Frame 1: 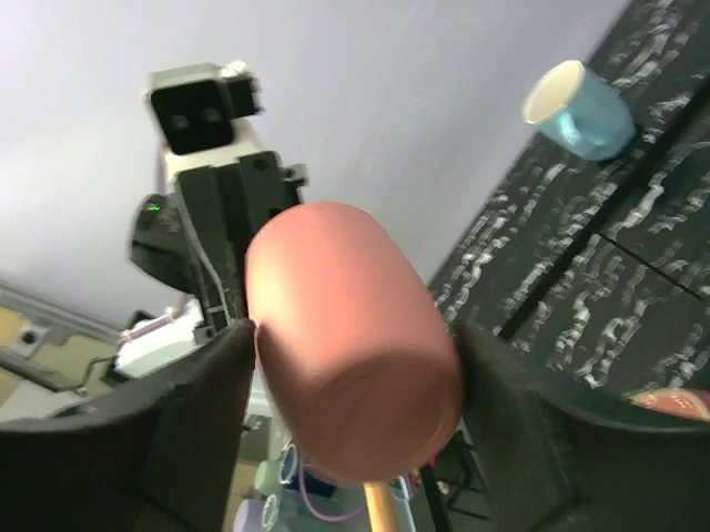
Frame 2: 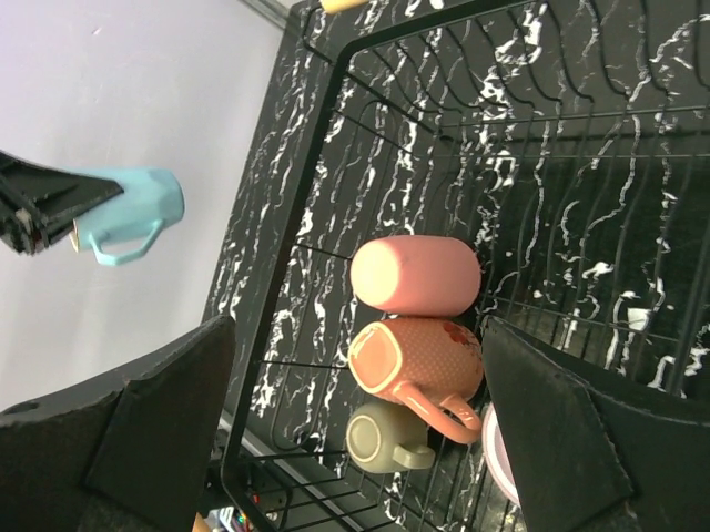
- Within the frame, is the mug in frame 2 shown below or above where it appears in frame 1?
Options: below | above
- below
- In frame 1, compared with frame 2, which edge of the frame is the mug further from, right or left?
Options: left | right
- left
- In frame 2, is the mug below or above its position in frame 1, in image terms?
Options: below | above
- below
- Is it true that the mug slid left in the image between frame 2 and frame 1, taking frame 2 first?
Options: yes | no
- no
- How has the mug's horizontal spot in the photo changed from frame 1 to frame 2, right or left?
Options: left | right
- left
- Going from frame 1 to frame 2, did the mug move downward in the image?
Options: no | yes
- yes
